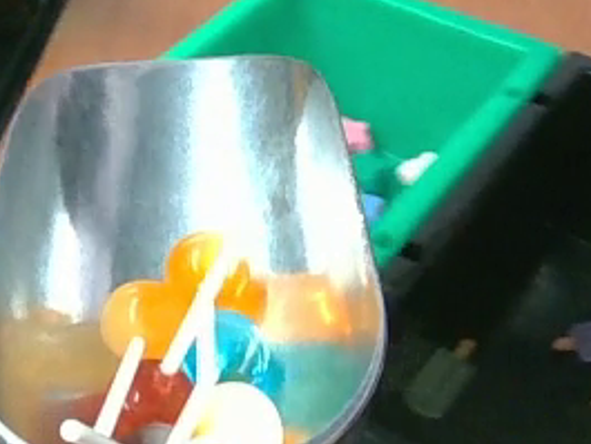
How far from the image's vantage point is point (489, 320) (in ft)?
1.136

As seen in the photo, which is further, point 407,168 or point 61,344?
point 407,168

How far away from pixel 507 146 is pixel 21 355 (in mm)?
214

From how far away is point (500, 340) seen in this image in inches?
13.53

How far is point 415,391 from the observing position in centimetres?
32.6

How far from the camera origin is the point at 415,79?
0.374 metres

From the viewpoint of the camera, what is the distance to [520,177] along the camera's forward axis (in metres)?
0.317

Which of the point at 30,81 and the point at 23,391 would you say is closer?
the point at 23,391

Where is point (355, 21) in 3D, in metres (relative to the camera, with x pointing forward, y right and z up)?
(0.376, 0.024, 0.084)

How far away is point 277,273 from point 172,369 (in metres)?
0.024

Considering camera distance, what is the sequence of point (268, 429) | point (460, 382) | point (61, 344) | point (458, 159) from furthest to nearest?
1. point (460, 382)
2. point (458, 159)
3. point (61, 344)
4. point (268, 429)

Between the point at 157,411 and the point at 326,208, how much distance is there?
0.043 m

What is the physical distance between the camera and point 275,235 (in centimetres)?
14.7

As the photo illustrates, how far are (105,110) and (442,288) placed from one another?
0.539 ft

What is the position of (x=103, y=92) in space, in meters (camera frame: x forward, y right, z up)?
(0.155, -0.035, 0.023)

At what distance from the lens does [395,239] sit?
0.892ft

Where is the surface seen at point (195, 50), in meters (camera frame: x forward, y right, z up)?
(0.336, -0.039, 0.066)

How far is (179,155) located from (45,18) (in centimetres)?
36.8

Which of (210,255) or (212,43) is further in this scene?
(212,43)

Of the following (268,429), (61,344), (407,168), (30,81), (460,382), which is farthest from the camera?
(30,81)

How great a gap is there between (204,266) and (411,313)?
0.145 m

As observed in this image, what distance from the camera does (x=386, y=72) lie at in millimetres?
382

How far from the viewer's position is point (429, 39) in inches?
14.15
